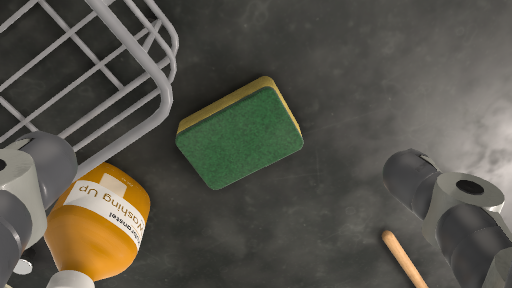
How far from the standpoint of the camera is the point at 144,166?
0.38 meters

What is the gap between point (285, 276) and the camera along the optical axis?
467mm

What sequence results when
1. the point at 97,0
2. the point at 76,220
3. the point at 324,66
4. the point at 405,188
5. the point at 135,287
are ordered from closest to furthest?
the point at 405,188 → the point at 97,0 → the point at 76,220 → the point at 324,66 → the point at 135,287

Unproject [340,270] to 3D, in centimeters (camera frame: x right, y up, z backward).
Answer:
(9.9, -14.8, -46.6)

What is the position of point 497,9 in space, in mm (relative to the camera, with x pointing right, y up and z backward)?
(196, 109, -324)

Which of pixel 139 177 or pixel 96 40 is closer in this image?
pixel 96 40

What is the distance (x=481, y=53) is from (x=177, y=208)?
316 mm

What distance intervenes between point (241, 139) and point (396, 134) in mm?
151

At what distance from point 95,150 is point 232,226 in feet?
0.52

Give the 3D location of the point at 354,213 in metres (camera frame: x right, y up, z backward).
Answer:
(0.104, -0.074, -0.424)

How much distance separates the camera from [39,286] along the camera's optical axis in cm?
45.4

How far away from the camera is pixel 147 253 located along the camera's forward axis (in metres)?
0.44

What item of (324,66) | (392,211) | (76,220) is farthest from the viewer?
(392,211)

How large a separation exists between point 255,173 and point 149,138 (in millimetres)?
106

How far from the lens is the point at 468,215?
12.2 cm

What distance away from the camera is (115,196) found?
0.35 m

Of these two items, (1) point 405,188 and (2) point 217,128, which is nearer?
(1) point 405,188

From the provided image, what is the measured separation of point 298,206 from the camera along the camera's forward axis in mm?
416

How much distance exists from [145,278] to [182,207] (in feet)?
0.37

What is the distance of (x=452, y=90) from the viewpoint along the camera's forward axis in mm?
358

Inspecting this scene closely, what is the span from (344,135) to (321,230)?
0.12m

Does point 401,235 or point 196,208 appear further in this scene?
point 401,235

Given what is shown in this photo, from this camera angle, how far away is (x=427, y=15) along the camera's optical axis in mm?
324
